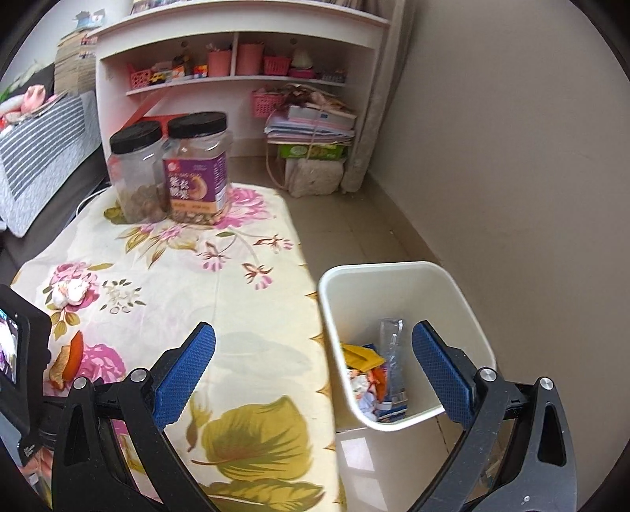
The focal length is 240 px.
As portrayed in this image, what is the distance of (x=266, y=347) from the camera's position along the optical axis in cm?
24.2

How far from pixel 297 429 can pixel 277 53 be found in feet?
4.05

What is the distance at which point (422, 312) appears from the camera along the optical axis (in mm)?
403

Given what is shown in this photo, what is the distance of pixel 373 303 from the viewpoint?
1.333 ft

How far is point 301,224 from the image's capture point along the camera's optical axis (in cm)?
82.4

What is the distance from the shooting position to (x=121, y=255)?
28.8 centimetres

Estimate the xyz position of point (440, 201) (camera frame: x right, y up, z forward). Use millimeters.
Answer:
(370, 167, 641)

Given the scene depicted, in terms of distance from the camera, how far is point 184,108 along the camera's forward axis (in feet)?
2.92

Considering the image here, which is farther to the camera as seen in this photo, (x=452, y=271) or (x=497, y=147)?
(x=452, y=271)

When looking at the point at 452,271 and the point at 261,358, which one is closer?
the point at 261,358

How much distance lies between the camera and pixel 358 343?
49.5 cm

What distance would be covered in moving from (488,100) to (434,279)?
0.49 m

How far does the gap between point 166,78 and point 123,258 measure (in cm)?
90.2

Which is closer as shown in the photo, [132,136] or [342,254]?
[132,136]

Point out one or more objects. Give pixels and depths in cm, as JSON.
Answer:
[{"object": "purple label", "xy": [196, 169], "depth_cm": 29.2}, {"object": "white plastic waste bin", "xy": [453, 291], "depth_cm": 34.0}]

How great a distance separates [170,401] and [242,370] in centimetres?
17.1

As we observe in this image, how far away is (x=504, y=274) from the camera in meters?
0.44

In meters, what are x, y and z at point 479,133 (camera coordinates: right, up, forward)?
(0.419, 0.318, 0.455)
